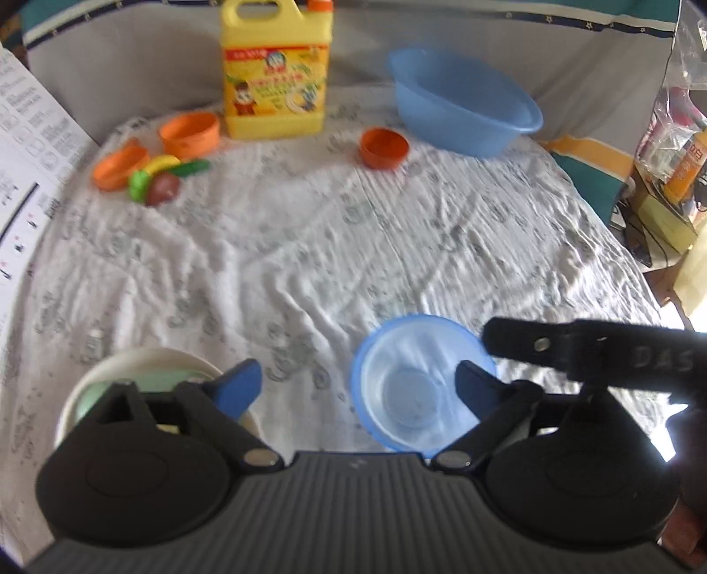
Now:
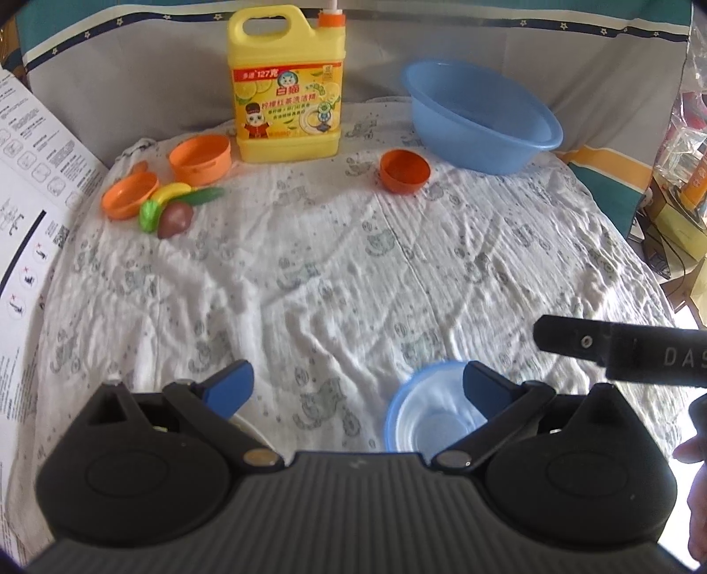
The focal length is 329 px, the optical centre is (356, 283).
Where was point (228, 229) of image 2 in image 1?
[212, 198]
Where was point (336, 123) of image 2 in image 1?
[321, 103]
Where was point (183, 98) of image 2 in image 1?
[175, 79]
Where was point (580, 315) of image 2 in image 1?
[554, 288]
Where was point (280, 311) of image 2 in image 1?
[257, 271]
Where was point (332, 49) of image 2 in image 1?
[320, 33]
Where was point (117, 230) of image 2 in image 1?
[106, 200]
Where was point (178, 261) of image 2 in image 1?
[163, 226]
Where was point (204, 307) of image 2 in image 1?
[185, 267]
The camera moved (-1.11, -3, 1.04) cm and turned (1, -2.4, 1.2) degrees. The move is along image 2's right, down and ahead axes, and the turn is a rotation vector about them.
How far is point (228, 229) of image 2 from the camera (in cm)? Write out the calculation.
In image 1: (212, 198)
Lens distortion: too large to triangulate
Estimated depth: about 35.0 cm
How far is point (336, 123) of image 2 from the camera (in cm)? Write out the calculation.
In image 1: (321, 103)
Lens distortion: too large to triangulate
Estimated depth: about 41.7 cm
